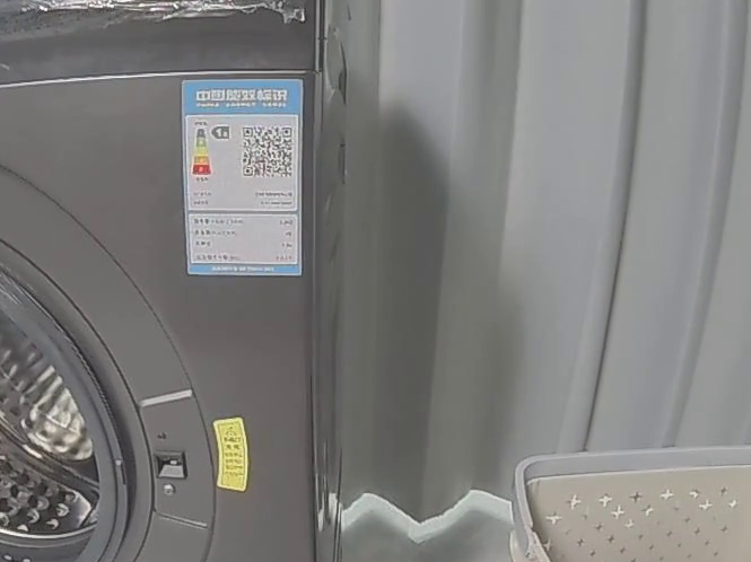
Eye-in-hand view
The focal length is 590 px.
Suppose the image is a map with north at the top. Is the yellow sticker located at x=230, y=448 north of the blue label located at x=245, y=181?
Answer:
No
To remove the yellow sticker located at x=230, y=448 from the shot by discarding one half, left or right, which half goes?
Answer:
Left
